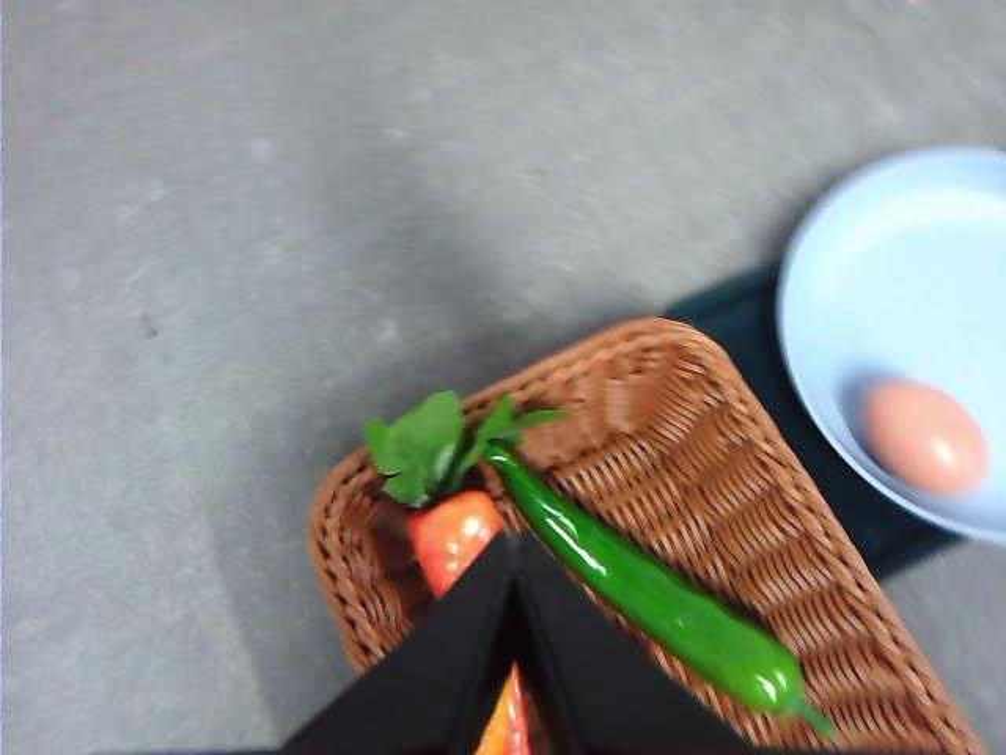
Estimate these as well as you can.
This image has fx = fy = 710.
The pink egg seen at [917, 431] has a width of 0.042 m.
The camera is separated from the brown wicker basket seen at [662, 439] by 0.352 m.
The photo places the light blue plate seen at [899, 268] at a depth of 0.391 m.
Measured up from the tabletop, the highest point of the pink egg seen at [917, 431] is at 0.043 m.
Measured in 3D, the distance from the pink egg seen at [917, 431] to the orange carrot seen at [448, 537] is 0.217 m.
